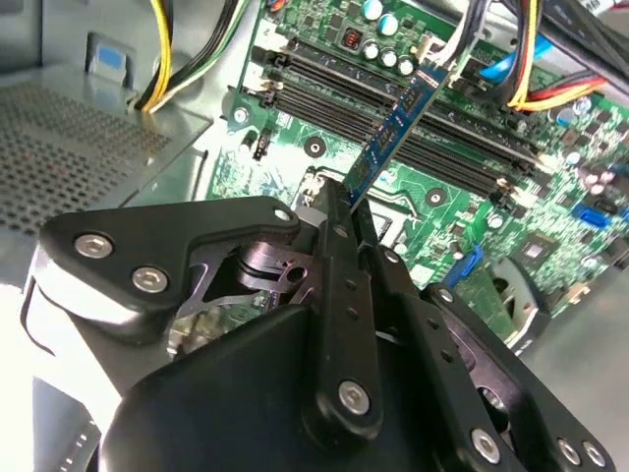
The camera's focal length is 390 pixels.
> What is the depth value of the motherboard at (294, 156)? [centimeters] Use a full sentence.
In this image, the depth of the motherboard at (294, 156) is roughly 22.1 centimeters.
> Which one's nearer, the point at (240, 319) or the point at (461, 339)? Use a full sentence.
Comparing the point at (240, 319) and the point at (461, 339), the smaller distance from the camera belongs to the point at (461, 339).
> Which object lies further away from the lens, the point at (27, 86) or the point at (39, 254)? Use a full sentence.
Between the point at (27, 86) and the point at (39, 254), the greater distance from the camera belongs to the point at (27, 86).
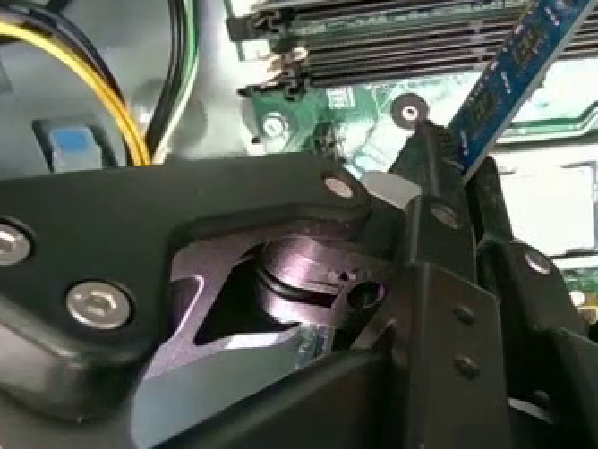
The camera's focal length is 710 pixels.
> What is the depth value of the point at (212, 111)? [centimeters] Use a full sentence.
In this image, the depth of the point at (212, 111) is roughly 24.5 centimeters.
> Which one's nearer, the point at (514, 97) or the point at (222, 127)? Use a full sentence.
Comparing the point at (514, 97) and the point at (222, 127), the smaller distance from the camera belongs to the point at (514, 97).
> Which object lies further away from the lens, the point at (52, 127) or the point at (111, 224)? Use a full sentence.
Between the point at (52, 127) and the point at (111, 224), the greater distance from the camera belongs to the point at (52, 127).
